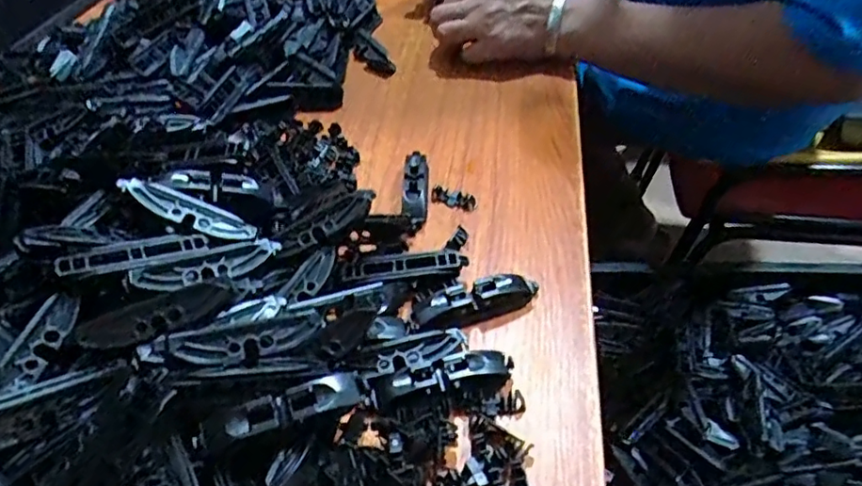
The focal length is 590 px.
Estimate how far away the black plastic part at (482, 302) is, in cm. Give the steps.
Edges: (411, 320), (537, 283)
Actual size ≈ 7.9 cm
Size in the image = √((537 − 411)² + (320 − 283)²) = 131 px
Depth = focal length × actual size ÷ size in the image = 590 × 7.9 ÷ 131 = 35.6 cm
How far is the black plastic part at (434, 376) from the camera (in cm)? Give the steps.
Edges: (374, 385), (513, 363)
Actual size ≈ 7.6 cm
Size in the image = √((513 − 374)² + (385 − 363)²) = 141 px
Depth = focal length × actual size ÷ size in the image = 590 × 7.6 ÷ 141 = 31.8 cm
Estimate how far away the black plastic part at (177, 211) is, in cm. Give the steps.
Edges: (116, 182), (255, 237)
Actual size ≈ 8.8 cm
Size in the image = √((255 − 116)² + (237 − 182)²) = 149 px
Depth = focal length × actual size ÷ size in the image = 590 × 8.8 ÷ 149 = 34.8 cm
